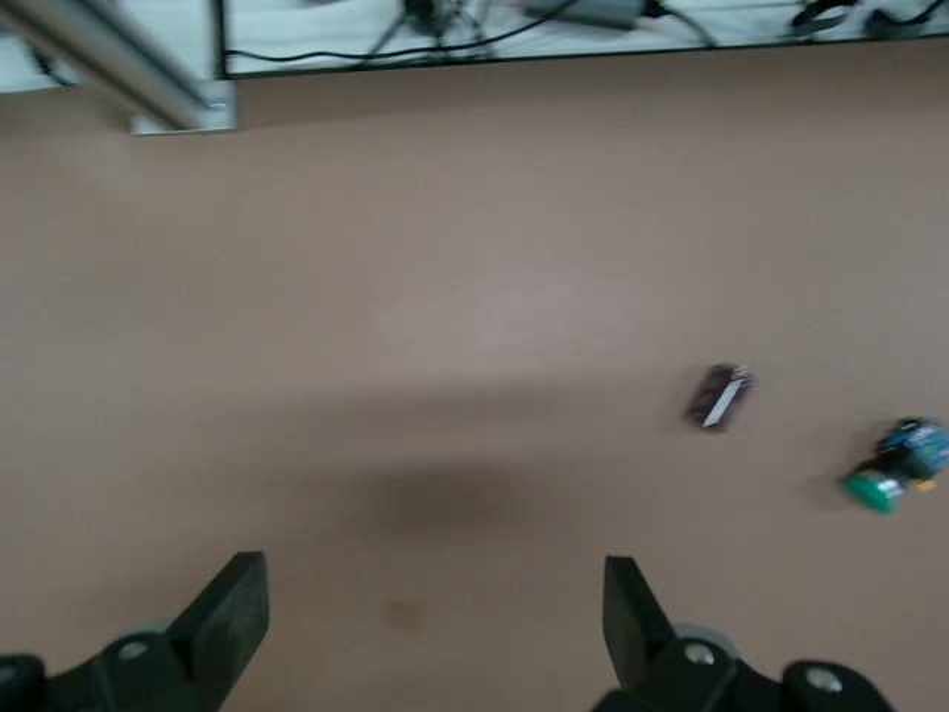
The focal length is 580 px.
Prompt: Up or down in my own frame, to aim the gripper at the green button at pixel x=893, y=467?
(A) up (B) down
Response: B

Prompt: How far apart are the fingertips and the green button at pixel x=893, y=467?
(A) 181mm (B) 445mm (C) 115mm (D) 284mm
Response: B

